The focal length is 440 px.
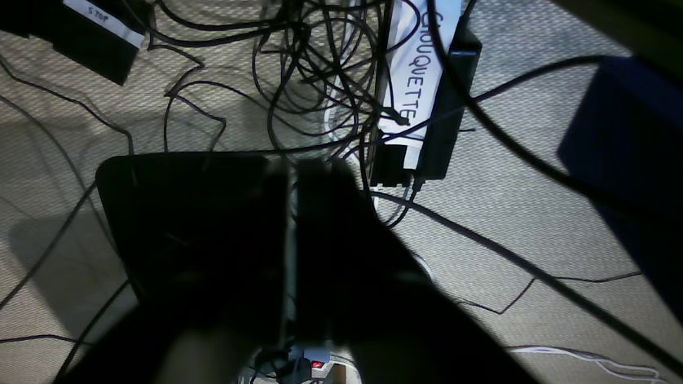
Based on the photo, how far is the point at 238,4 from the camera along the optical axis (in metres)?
0.52

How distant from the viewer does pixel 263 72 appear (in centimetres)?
55.8

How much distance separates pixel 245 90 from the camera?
1.875ft

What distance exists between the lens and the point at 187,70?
0.56 metres

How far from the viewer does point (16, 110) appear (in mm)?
572

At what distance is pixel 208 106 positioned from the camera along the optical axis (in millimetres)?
582

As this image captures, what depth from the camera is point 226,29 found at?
53.0 centimetres

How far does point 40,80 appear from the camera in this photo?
0.55 metres
